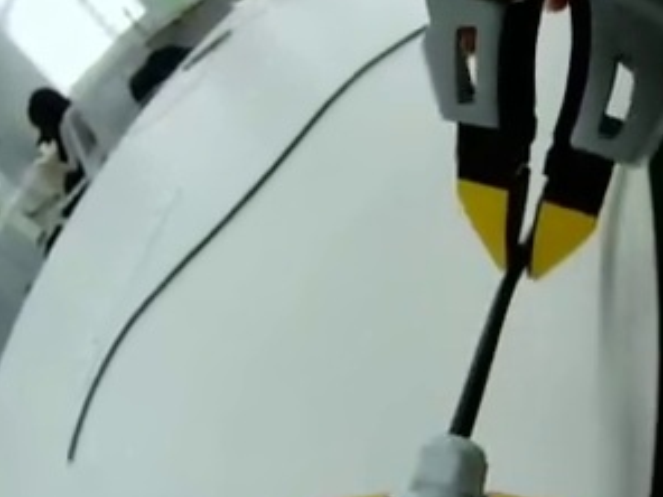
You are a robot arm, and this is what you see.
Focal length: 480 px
Of the two, the surface at (x=652, y=61) and the surface at (x=59, y=133), which is closest to the camera? Tell me briefly.
Answer: Should be the surface at (x=652, y=61).
What's the range from the camera to the surface at (x=464, y=480)? Tell me briefly.
Answer: Approximately 10.5 cm.
Which is further off, the surface at (x=305, y=198) or the surface at (x=487, y=209)? Tell me briefly.
Answer: The surface at (x=305, y=198) is the farther one.
What's the depth of the surface at (x=229, y=139) in this frame? Tell me briefly.
Answer: Maybe 65.0 cm.
